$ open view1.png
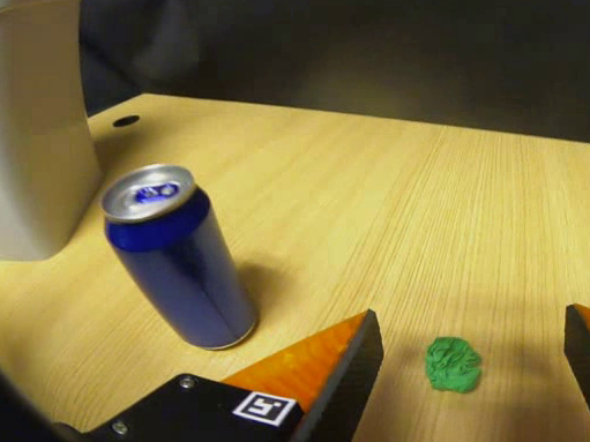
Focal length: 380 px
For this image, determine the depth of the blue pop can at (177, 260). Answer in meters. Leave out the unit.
0.165

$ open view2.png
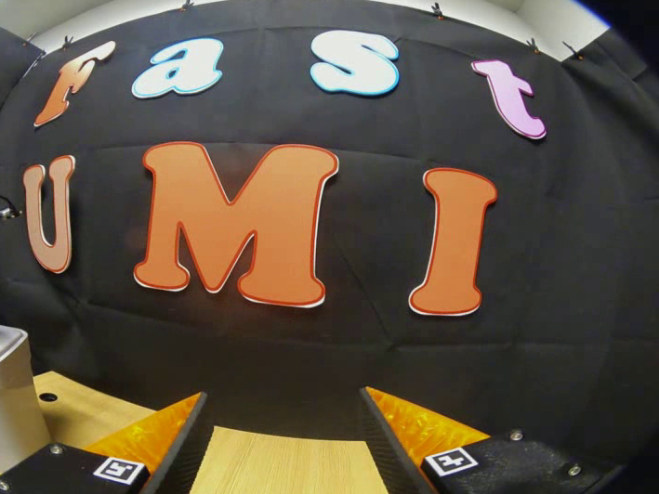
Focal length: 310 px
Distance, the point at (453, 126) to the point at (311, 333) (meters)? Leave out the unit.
0.517

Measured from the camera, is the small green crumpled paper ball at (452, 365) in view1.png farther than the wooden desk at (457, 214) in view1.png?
Nope

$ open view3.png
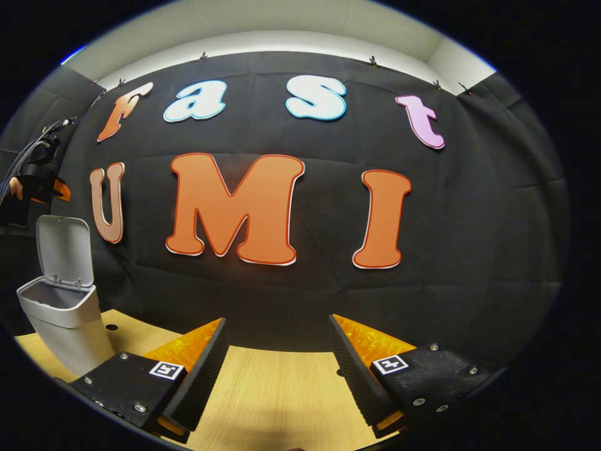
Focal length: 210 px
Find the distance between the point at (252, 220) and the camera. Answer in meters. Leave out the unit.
0.473

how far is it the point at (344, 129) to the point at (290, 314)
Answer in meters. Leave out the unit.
0.605

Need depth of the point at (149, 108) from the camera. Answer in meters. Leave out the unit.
0.459

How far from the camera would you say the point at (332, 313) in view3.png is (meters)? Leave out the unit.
0.521

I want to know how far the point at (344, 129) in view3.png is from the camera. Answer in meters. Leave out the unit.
0.487

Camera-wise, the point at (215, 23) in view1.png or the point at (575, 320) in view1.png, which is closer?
point at (575, 320) in view1.png

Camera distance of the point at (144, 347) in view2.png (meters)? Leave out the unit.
0.489

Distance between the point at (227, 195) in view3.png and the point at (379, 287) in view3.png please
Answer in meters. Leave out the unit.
0.500

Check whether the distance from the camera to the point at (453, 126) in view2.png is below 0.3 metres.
Nope

